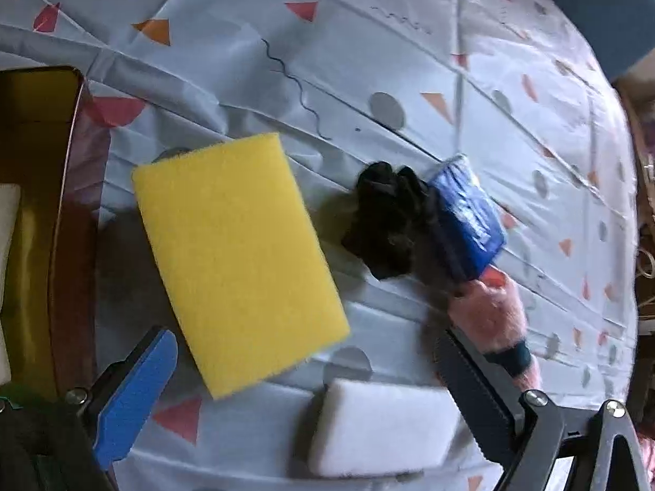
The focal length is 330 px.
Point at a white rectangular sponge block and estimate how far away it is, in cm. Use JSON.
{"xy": [382, 433], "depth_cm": 15.4}
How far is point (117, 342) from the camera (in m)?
0.134
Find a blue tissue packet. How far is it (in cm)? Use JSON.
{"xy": [469, 218], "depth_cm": 18.8}
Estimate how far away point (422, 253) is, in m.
0.203
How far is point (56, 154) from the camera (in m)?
0.134
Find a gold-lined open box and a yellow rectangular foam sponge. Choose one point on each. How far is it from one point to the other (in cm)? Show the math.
Gold-lined open box: pixel (47, 117), depth: about 12.1 cm
Yellow rectangular foam sponge: pixel (233, 260), depth: about 12.9 cm
Gap in the image plane: about 12.5 cm
Depth gap = 12.9 - 12.1 = 0.8 cm
Straight-line distance = sqrt(gap in the image plane^2 + depth gap^2) = sqrt(12.5^2 + 0.8^2) = 12.5 cm
